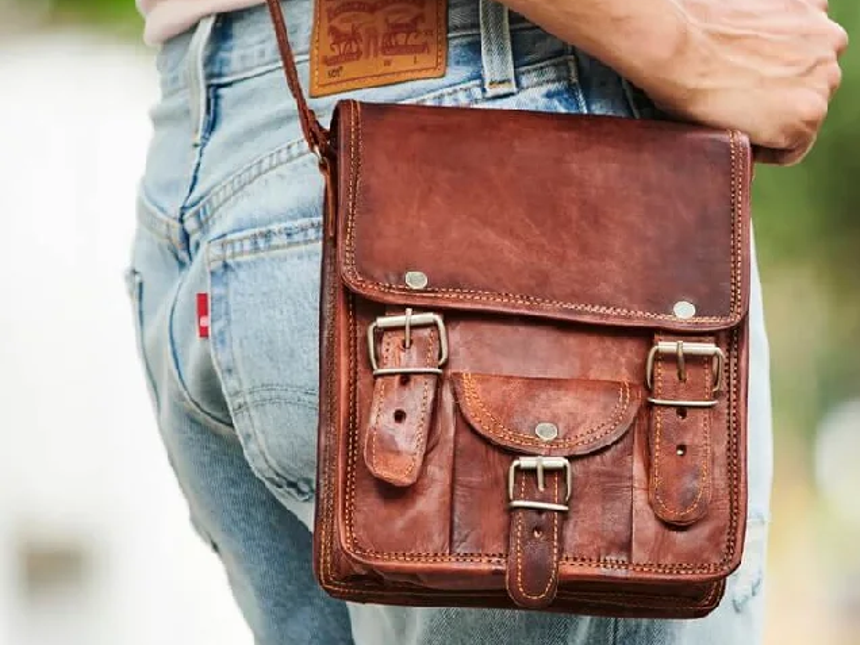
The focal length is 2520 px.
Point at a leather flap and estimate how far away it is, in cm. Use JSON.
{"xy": [545, 215], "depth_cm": 129.8}
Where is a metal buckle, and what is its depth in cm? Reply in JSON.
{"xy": [407, 327], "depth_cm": 126.2}
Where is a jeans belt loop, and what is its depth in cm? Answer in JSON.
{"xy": [496, 49], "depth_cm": 131.6}
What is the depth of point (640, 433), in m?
1.274
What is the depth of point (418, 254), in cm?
128.1
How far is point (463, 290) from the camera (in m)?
1.275
